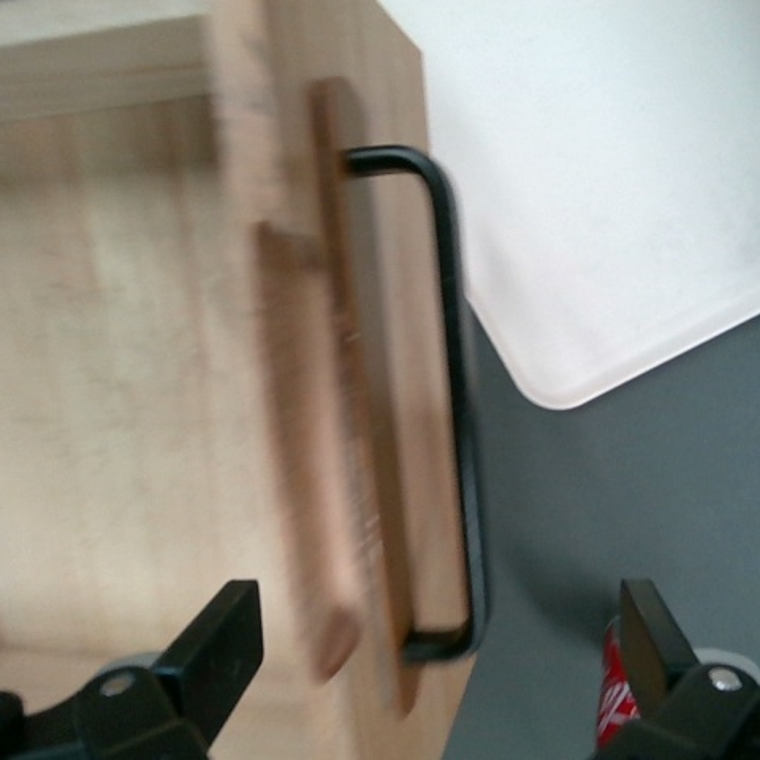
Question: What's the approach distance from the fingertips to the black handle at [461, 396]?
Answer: roughly 4.9 centimetres

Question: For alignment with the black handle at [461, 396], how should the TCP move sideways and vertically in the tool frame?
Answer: right 0.6 centimetres, up 4.2 centimetres

